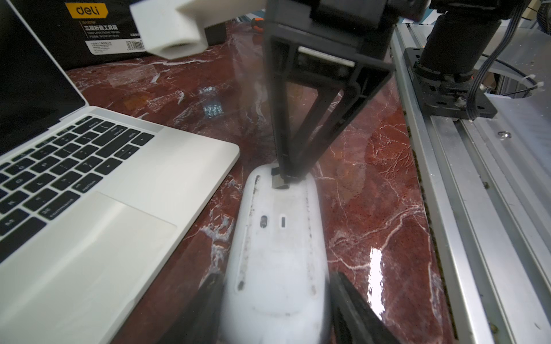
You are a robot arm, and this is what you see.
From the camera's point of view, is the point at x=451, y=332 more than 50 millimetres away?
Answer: Yes
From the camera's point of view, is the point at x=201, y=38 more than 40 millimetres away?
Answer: Yes
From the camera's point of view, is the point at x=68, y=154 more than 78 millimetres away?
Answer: Yes
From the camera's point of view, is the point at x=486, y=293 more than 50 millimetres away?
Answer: Yes
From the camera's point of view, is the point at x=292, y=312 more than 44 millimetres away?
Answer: Yes
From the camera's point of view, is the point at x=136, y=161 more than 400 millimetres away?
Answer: No
